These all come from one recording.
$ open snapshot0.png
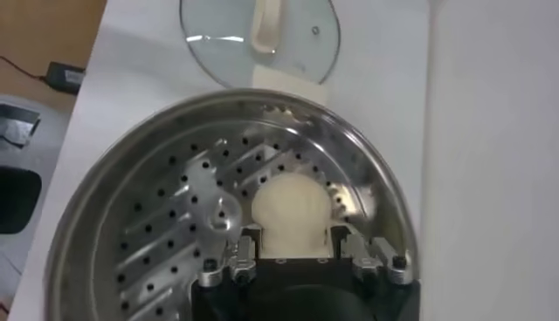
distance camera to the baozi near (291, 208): 23 centimetres
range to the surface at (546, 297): 35 centimetres
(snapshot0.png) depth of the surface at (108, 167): 21 centimetres
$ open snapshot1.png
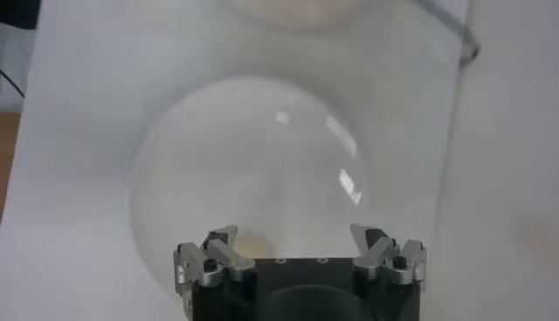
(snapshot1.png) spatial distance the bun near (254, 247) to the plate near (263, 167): 11 centimetres
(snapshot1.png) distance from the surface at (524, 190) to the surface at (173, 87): 47 centimetres
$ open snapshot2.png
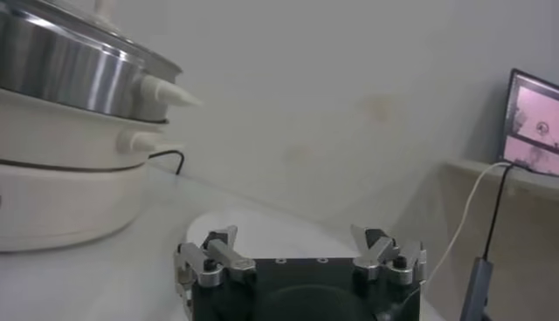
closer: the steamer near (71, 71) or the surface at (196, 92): the steamer near (71, 71)
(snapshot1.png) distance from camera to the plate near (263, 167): 39 centimetres
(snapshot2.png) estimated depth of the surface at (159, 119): 36 centimetres
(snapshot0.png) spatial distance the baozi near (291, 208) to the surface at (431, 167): 43 centimetres
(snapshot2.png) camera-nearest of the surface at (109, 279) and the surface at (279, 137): the surface at (109, 279)
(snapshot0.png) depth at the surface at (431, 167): 55 centimetres
